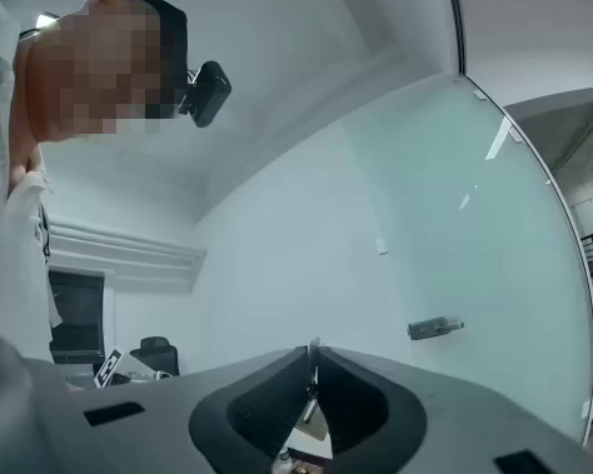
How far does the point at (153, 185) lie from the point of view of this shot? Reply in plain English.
The depth is 7 feet.
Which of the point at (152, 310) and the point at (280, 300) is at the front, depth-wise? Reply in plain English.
I'd say the point at (280, 300).
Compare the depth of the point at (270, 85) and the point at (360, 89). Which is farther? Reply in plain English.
It's the point at (270, 85).
